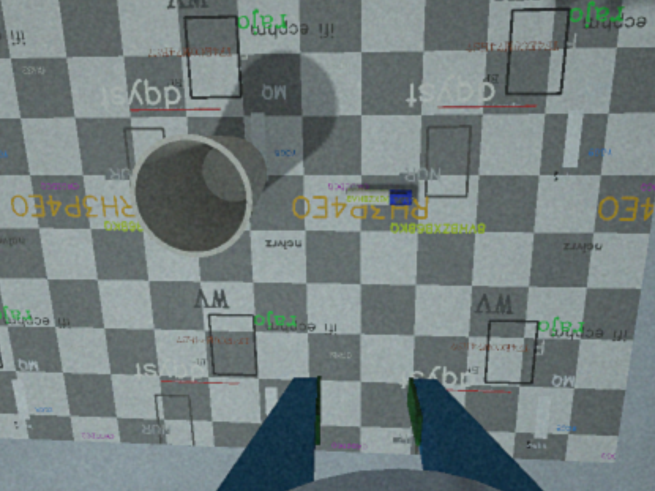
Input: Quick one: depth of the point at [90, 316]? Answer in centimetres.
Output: 43.5
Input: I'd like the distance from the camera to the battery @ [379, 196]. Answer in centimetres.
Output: 37.9
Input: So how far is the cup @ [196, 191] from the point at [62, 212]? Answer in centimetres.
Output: 11.1
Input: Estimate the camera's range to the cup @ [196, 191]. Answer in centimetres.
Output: 37.8
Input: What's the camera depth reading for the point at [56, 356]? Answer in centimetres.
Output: 44.7
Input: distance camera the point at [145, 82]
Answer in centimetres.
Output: 38.3
